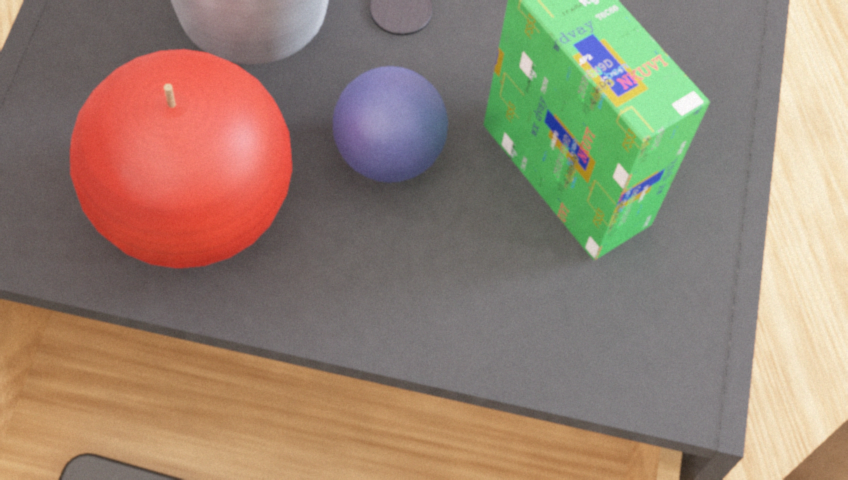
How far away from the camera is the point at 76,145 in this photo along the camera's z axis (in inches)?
16.91

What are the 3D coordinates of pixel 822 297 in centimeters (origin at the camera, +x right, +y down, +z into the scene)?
(22.2, 3.2, 72.0)

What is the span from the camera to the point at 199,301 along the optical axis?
1.520ft

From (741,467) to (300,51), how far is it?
1.077 feet

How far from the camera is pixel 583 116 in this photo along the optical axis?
0.430 metres

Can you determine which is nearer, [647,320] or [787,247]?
[647,320]

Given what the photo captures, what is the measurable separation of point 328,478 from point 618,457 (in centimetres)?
12.3

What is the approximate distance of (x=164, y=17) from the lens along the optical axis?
51.9 centimetres

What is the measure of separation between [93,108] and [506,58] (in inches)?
5.64

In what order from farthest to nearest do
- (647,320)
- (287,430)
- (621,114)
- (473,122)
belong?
1. (287,430)
2. (473,122)
3. (647,320)
4. (621,114)

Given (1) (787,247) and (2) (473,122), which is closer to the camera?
(2) (473,122)

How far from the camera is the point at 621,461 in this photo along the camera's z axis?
1.803ft

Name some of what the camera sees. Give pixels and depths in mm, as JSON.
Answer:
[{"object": "ball", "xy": [390, 124], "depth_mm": 456}]

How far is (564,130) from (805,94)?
38.4 centimetres

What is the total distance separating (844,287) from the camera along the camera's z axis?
0.723 meters

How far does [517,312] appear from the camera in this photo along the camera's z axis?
1.540ft

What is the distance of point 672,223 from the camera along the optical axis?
0.490 m

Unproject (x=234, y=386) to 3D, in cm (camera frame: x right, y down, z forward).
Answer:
(-8.1, 6.3, 55.4)
